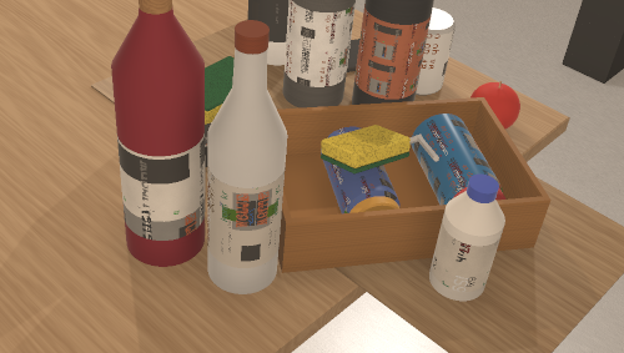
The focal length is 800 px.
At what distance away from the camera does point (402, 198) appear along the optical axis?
98.4cm

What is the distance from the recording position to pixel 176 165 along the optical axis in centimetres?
78.8

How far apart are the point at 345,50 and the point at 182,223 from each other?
36.5 centimetres

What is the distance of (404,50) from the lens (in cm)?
103.3

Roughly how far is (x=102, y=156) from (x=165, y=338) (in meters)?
0.30

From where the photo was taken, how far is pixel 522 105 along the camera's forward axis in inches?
46.17

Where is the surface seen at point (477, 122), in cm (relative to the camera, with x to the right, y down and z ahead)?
(21.7, -7.1, 105.0)

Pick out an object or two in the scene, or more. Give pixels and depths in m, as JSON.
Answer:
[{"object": "bottle", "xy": [468, 241], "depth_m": 0.813}]

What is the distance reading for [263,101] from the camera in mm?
725

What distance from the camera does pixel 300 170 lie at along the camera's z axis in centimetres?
100.9

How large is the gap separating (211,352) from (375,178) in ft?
0.87

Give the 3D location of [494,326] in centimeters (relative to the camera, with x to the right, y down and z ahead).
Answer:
(19.1, 15.7, 84.7)

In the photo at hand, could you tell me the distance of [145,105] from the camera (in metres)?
0.74

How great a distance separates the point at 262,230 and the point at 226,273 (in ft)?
0.24

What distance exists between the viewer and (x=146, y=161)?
779mm
